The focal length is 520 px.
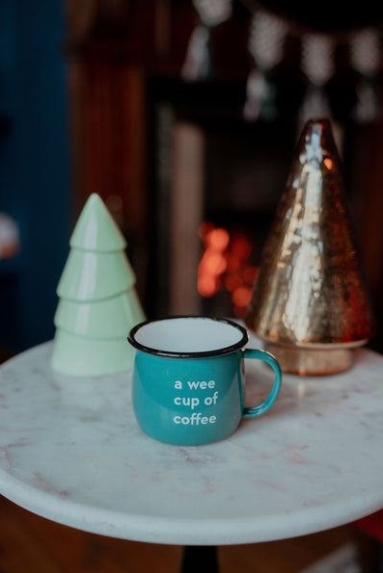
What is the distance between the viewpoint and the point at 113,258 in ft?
2.18

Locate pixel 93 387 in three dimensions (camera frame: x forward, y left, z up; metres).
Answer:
(0.61, 0.12, -0.12)

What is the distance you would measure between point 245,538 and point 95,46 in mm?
1577

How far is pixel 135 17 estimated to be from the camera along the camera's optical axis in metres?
1.68

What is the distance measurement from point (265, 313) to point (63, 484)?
31 centimetres

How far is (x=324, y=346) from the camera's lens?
598 millimetres

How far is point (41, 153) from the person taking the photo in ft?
6.09

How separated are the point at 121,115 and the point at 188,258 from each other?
62 centimetres

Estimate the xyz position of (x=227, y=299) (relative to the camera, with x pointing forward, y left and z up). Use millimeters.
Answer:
(2336, -161, -56)

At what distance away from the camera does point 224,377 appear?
479mm

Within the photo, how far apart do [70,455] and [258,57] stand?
1.74m

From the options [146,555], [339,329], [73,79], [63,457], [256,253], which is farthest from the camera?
[256,253]

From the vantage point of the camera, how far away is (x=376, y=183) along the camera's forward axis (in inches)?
105

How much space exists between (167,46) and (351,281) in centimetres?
143

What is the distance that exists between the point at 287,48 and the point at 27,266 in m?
1.36

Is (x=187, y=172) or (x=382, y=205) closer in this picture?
(x=187, y=172)

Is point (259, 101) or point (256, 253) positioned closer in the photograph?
point (259, 101)

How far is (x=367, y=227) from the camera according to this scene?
2.75 meters

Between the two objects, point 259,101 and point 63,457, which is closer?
point 63,457

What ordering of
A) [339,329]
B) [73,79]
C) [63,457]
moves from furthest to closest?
[73,79]
[339,329]
[63,457]

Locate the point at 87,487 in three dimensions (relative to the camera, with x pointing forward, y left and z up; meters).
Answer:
(0.42, 0.08, -0.16)

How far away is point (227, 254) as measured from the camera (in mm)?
2279

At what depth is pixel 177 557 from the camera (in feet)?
3.85
